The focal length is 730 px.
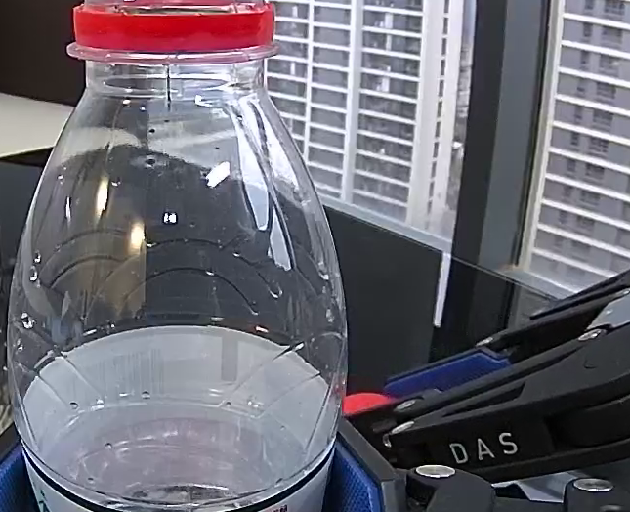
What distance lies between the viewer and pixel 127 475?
0.338 feet

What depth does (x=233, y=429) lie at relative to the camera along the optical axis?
4.14 inches

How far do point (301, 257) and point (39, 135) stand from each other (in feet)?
2.990

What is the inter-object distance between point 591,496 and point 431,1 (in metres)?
1.395

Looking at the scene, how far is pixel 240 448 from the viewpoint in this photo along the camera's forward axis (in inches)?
4.17

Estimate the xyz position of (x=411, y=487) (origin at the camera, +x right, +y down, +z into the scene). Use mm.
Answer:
(16, 35, 108)

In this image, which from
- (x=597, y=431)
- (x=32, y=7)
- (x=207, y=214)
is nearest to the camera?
(x=207, y=214)

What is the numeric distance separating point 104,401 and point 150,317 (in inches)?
0.58

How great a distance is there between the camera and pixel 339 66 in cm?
159.3

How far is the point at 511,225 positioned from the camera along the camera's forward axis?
1.455m

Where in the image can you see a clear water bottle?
(174,287)

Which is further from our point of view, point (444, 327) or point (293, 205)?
point (444, 327)

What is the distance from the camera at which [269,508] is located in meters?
0.110

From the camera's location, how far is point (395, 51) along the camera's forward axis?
4.833 ft

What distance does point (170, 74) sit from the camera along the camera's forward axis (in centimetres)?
10.2

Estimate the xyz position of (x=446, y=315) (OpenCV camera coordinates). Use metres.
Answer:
(0.075, 0.033, 0.410)

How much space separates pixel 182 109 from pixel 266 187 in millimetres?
17

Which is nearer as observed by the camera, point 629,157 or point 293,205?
point 293,205
